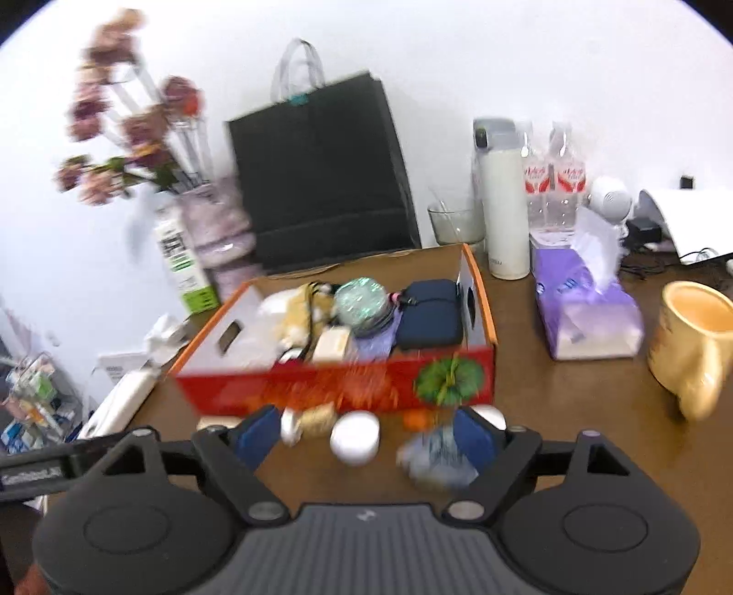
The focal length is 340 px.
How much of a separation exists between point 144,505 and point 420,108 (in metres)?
0.582

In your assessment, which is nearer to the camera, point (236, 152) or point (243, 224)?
point (236, 152)

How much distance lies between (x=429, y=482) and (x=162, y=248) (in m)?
0.629

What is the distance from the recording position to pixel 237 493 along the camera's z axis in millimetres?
60

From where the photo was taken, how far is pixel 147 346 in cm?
48.7

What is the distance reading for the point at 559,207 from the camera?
460 mm

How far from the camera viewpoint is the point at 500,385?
0.303m

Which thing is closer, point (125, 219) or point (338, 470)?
point (338, 470)

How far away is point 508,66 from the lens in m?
0.387

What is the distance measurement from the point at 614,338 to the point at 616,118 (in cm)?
42.8

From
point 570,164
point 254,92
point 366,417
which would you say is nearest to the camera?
point 366,417

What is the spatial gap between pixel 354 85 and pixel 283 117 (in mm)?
119

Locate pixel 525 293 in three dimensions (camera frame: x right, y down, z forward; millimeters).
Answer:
(212, -49, 428)

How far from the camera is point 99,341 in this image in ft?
3.181

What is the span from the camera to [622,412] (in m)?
0.231

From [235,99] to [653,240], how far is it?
2.599 feet

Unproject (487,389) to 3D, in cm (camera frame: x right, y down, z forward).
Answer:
(10.0, 5.0, 27.4)

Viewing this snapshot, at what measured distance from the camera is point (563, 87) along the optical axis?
381 mm

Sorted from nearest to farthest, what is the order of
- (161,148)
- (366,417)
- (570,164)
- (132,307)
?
(366,417) → (161,148) → (570,164) → (132,307)

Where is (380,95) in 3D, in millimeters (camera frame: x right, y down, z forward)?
(15, -316, 382)

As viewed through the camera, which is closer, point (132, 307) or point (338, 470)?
point (338, 470)

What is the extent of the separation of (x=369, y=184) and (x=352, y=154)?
0.163 ft

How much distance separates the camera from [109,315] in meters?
0.876
